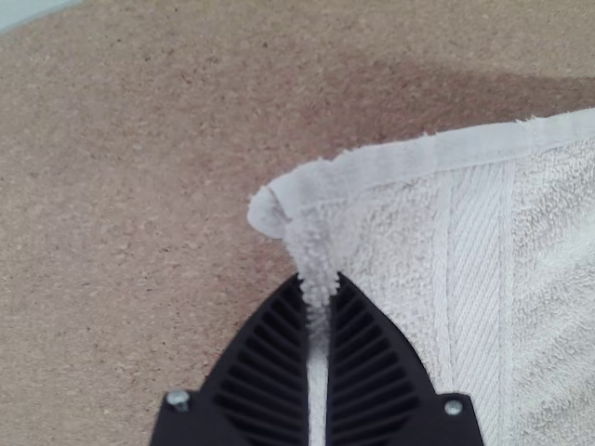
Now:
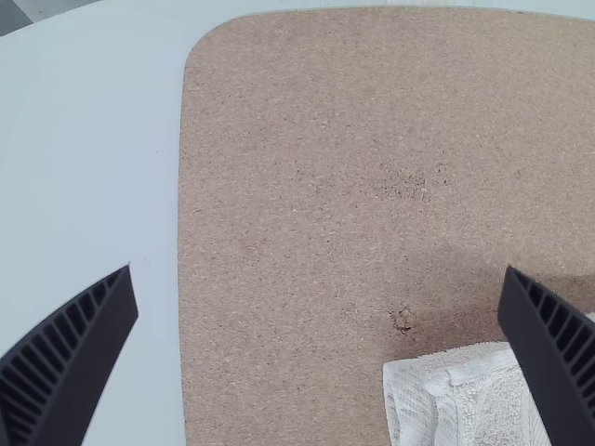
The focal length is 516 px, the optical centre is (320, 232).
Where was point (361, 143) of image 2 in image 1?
[193, 283]
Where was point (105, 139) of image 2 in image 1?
out of view
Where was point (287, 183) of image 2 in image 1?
[83, 368]
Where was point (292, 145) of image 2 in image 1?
[74, 297]
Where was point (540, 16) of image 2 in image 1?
out of view
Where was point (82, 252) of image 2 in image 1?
out of view
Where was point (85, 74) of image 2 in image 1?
out of view
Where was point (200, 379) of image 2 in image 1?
out of view
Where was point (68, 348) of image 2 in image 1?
on the gripper
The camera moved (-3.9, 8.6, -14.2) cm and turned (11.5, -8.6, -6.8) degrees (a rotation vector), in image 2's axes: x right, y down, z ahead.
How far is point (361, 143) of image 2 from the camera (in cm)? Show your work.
Same point in image 1: (193, 283)
Lens distortion: small
With the camera's turn undone = (193, 283) rotated by (-11.5, 8.6, 6.8) degrees = (258, 377)
Shift in y = 377 − 143 = 234 px
Pixels from centre = 377 − 232 = 145 px
Depth = (focal length × move down − pixels from centre × move ahead) / shift = (516 × 8.6 − 145 × (-14.2)) / 234 = (4437.6 − (-2059)) / 234 = 6496.6 / 234 = 27.8 cm
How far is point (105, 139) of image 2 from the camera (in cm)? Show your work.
Same point in image 1: out of view, so can't triangulate
Estimated depth ≈ 28.9 cm
